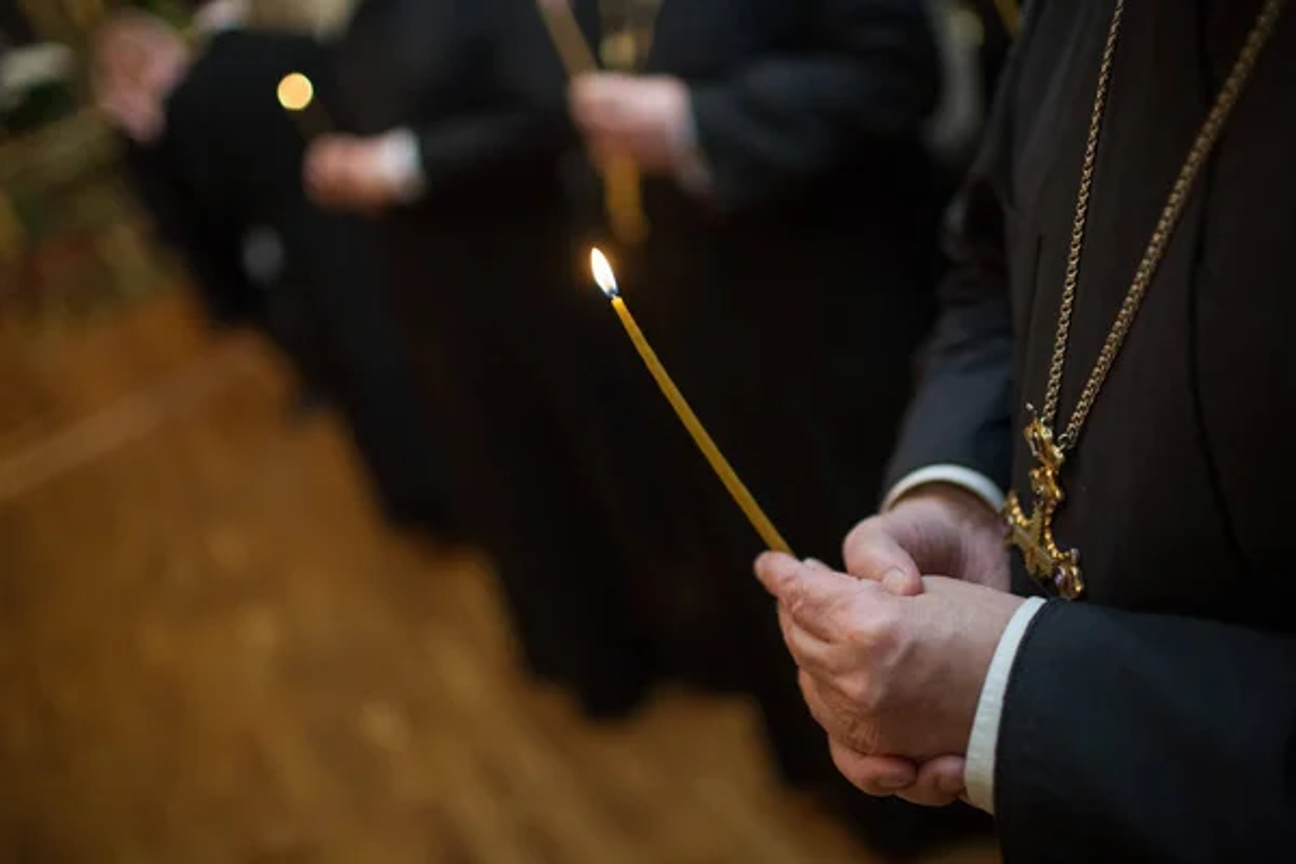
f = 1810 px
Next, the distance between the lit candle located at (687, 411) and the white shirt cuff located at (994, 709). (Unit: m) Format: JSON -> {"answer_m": 0.175}
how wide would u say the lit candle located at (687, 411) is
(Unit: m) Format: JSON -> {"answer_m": 0.006}
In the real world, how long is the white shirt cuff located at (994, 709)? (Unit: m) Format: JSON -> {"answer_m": 0.087}
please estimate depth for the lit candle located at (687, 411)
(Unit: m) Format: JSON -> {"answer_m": 0.739}
